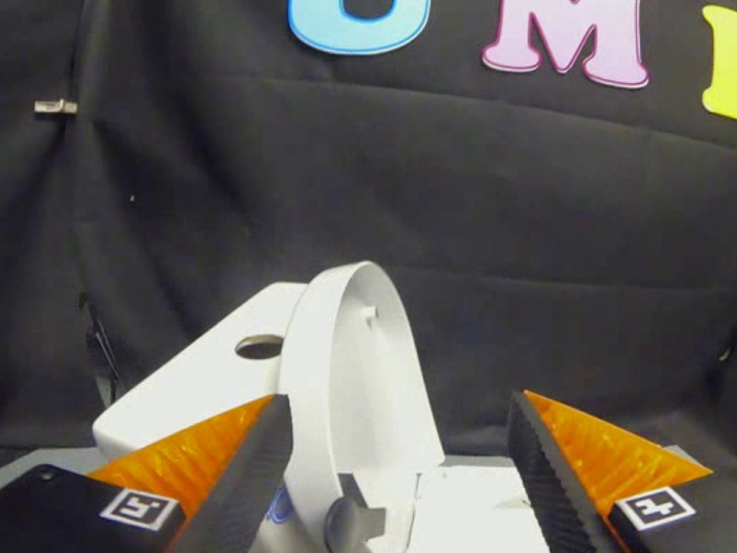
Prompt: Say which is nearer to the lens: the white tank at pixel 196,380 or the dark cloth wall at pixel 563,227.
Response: the white tank

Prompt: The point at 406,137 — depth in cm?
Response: ~82.1 centimetres

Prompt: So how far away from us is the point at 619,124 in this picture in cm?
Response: ~75.0 centimetres

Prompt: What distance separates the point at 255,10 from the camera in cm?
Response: ~75.9 centimetres

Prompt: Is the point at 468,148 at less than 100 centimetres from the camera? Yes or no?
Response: yes

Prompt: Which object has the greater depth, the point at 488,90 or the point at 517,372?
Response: the point at 517,372

